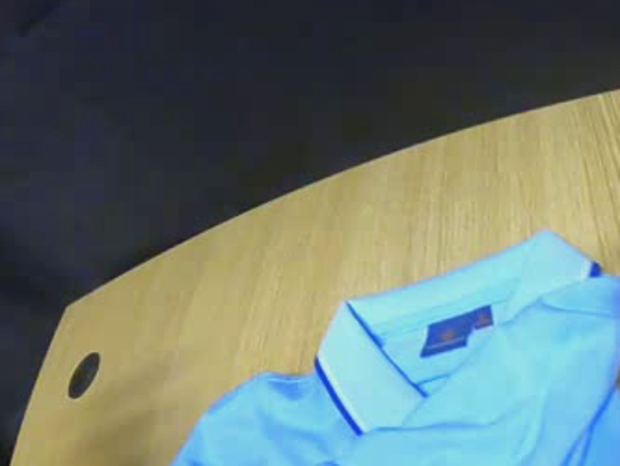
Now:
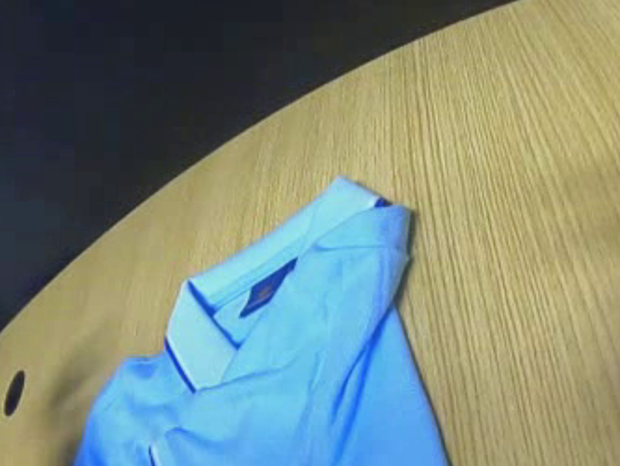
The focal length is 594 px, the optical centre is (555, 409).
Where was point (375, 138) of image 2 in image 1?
[570, 193]
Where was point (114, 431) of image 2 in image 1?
[235, 449]
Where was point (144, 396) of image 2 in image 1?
[285, 418]
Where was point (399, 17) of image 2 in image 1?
[593, 67]
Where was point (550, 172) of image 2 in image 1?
out of view
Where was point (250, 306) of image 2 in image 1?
[432, 346]
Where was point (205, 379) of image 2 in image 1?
[377, 418]
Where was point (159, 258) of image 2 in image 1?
[295, 266]
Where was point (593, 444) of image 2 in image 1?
out of view
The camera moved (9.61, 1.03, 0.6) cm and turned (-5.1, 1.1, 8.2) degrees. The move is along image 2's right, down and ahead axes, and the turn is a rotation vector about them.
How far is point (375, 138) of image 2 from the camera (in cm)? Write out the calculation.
Same point in image 1: (570, 193)
Lens distortion: too large to triangulate
Estimated depth ≈ 33.6 cm
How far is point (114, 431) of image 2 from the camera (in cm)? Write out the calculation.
Same point in image 1: (235, 449)
Lens distortion: too large to triangulate
Estimated depth ≈ 31.6 cm
